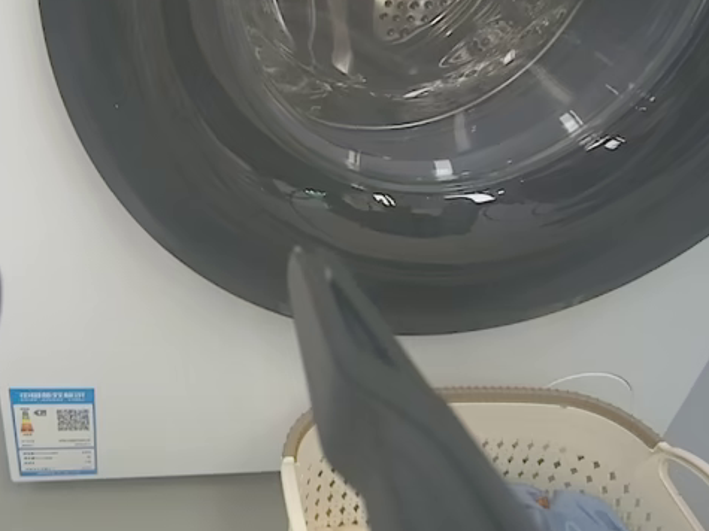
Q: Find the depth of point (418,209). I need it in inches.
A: about 19.6 inches
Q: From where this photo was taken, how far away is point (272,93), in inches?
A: about 17.5 inches
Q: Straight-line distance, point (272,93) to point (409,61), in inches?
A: about 3.8 inches
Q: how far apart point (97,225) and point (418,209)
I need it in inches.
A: about 8.0 inches
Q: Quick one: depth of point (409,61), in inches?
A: about 19.2 inches
